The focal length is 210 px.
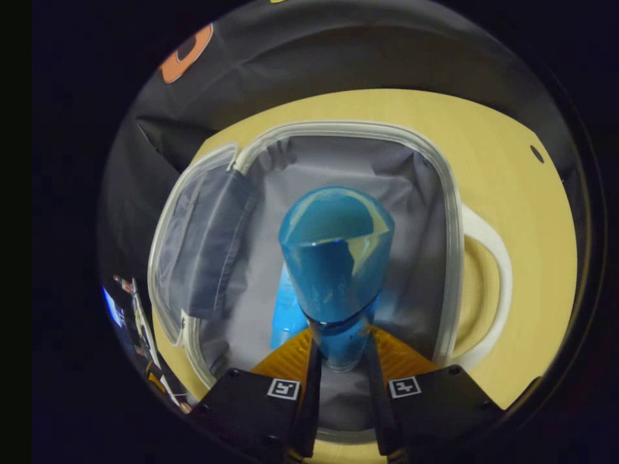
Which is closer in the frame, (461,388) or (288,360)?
(461,388)

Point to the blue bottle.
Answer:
(334, 258)

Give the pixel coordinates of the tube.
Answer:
(286,309)

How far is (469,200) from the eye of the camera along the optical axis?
0.679 feet

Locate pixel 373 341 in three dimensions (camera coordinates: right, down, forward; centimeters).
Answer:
(3.7, 7.4, 10.7)

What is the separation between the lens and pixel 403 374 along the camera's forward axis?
69mm

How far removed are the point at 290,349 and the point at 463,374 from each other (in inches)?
3.65

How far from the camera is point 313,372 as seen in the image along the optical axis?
0.08 m

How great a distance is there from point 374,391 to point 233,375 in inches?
2.53

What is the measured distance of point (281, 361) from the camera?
9.0 centimetres

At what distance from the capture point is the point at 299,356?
3.74 inches

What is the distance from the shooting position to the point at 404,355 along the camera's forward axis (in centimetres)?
8.5

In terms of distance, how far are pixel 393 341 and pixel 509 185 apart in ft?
0.94

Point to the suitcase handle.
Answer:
(505,283)

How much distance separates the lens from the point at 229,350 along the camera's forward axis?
0.645ft

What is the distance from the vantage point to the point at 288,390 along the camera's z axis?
61mm

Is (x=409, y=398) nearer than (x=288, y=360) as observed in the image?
Yes

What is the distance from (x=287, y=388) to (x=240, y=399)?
0.069 ft

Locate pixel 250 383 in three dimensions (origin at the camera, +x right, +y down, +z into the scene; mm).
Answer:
(-29, 71, 66)
